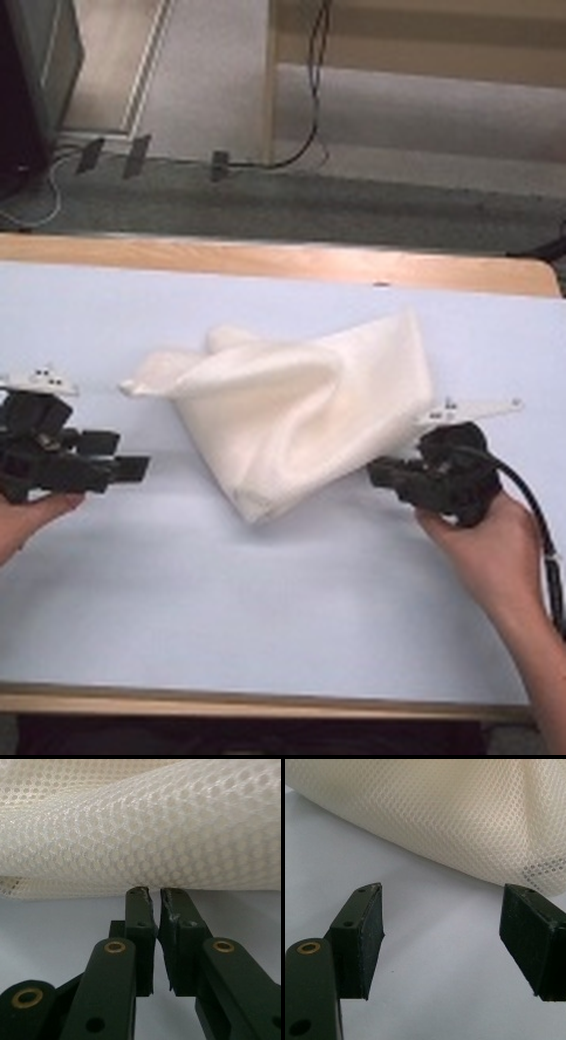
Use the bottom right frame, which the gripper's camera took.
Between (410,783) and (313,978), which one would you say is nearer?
(313,978)

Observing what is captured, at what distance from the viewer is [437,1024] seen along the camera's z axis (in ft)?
0.527

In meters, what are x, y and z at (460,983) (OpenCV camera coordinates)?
(0.024, 0.058, 0.177)

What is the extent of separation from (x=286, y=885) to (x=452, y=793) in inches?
4.95

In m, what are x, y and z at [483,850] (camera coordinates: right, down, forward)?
(0.040, -0.034, 0.178)

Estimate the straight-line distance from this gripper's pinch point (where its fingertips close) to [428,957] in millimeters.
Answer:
76

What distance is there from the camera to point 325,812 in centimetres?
19.6

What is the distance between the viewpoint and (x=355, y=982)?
0.077 m

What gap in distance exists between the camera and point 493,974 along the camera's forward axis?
18.9 cm

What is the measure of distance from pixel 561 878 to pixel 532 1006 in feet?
0.315

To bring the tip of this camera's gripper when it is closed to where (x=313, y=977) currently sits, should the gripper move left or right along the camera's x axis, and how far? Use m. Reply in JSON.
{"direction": "left", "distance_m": 0.033}

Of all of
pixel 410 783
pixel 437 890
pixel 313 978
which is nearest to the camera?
pixel 313 978

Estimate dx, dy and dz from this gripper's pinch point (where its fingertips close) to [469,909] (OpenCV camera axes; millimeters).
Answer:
(29, 6, 93)

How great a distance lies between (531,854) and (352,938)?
0.149 metres

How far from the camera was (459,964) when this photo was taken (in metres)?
0.182

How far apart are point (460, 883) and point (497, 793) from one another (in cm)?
7.3

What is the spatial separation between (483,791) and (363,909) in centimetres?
12.9

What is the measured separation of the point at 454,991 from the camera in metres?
0.173

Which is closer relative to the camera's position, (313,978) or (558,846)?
(313,978)

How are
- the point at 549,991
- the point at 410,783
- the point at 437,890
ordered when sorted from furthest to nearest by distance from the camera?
the point at 437,890 → the point at 410,783 → the point at 549,991

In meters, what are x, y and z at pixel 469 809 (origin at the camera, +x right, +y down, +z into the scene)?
(0.029, -0.059, 0.169)

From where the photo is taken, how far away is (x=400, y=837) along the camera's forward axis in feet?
0.610

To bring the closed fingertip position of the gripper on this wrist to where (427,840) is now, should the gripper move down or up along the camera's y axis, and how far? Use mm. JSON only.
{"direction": "up", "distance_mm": 44}

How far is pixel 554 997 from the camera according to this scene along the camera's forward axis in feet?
0.264

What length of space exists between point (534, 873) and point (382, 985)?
13.1 cm

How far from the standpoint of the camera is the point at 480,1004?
0.176m

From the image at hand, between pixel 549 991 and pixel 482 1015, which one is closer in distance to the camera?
pixel 549 991
